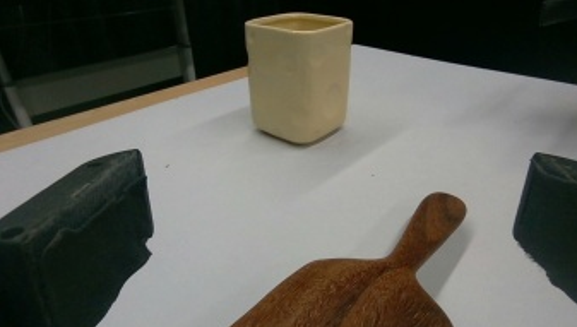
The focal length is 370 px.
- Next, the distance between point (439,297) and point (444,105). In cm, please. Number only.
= 31.7
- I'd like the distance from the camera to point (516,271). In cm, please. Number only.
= 22.5
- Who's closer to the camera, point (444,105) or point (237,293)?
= point (237,293)
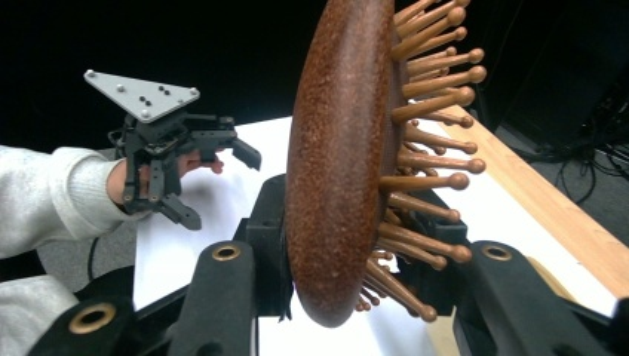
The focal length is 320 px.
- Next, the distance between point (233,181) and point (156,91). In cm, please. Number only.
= 19.1
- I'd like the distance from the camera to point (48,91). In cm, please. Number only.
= 82.1
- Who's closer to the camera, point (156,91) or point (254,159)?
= point (156,91)
